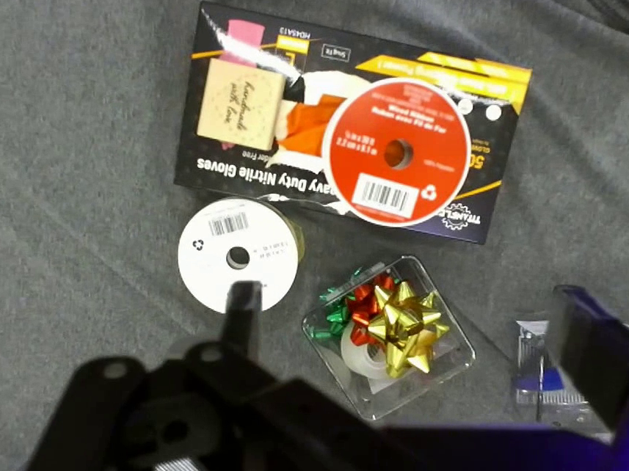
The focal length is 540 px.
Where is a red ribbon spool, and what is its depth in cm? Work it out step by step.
Position in the image: (362, 155)
Edge pixels: (337, 191), (460, 113)
Apparent span = sqrt((460 - 337)**2 + (191 - 113)**2) = 146 px
True span ~ 9.8 cm
Depth = focal length * true span / apparent span = 540 * 9.8 / 146 = 36.2 cm
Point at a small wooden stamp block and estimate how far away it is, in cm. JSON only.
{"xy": [240, 100], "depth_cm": 36.5}
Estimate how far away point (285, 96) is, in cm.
38.7
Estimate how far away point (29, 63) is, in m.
0.443
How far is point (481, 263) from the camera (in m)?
0.478
